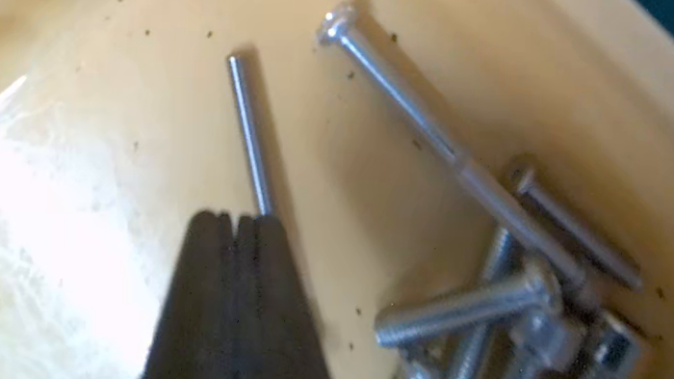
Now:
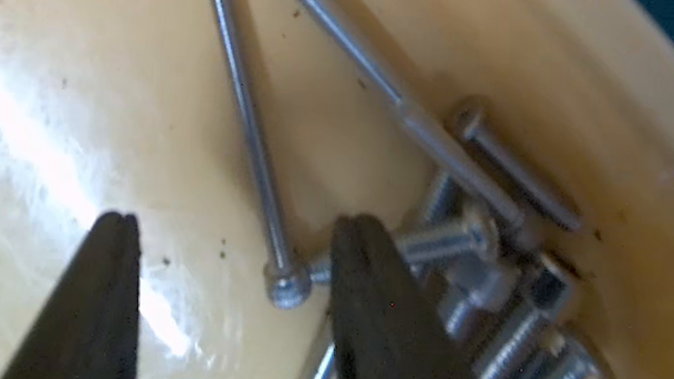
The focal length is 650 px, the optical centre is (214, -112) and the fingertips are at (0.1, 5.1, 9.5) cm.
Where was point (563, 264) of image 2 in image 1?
[629, 324]
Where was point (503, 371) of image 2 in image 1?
out of view
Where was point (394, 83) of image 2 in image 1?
[448, 140]
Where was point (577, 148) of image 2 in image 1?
[632, 204]
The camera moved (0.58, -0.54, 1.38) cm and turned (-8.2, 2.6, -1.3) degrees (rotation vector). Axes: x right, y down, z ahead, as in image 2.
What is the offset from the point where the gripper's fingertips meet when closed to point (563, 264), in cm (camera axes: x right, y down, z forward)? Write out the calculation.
In image 1: (629, 324)
Lens distortion: small
Without the rotation = (629, 324) rotated by (8.2, -2.6, 1.3) degrees = (551, 199)
Shift in y = 199 - 264 = -65 px
Pixels from centre = 199 - (-112) = 311 px
Depth = (focal length · move down - pixels from centre · move ahead) / shift = (650 · (-0.54) - 311 · 1.38) / (-65) = (-351 - 429.18) / (-65) = -780.18 / (-65) = 12.0 cm
Right of the camera ≈ 6.4 cm
Down from the camera ≈ 6.5 cm
From the fingertips = (right, down, depth) - fingertips = (6.4, 6.5, 12.0) - (0.1, 5.1, 9.5) = (6.3, 1.4, 2.5) cm
Would closing now pinch that exact spot? no
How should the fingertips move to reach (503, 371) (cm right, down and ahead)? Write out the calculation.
In image 1: out of view, so can't triangulate
Depth ≈ 11.8 cm
Right of the camera ≈ 5.2 cm
Down from the camera ≈ 8.2 cm
From the fingertips = (right, down, depth) - fingertips = (5.2, 8.2, 11.8) - (0.1, 5.1, 9.5) = (5.1, 3.1, 2.3) cm
Would closing now pinch that exact spot? no
